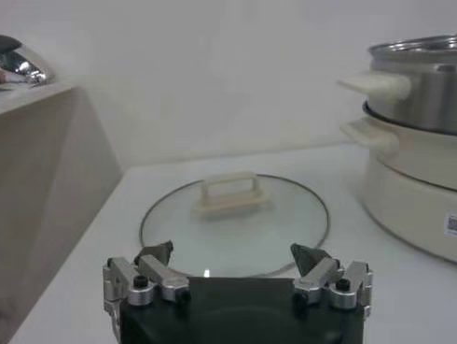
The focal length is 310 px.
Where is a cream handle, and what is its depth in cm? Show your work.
Pixel: (250, 197)
Endpoints: (201, 195), (259, 186)
Span in the image = √((259 - 201)² + (195 - 186)²) = 59 px
Physical span ≈ 8.6 cm
Depth = focal length × physical span / span in the image = 310 × 8.6 / 59 = 45.2 cm
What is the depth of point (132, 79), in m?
0.636
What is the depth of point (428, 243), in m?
0.335
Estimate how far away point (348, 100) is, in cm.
65.0
